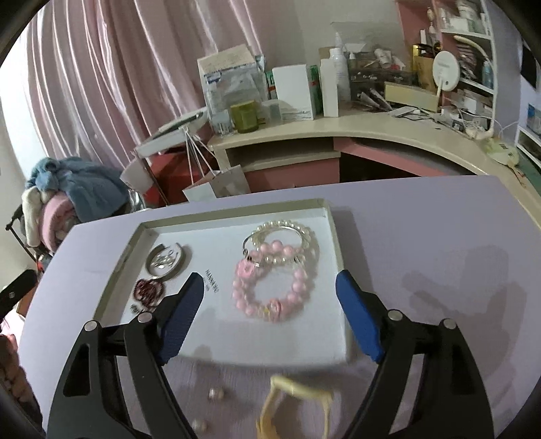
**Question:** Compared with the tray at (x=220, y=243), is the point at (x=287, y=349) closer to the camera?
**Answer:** yes

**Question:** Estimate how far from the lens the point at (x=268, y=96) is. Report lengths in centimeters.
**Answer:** 59.1

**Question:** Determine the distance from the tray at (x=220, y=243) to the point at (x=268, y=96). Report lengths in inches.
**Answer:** 21.3

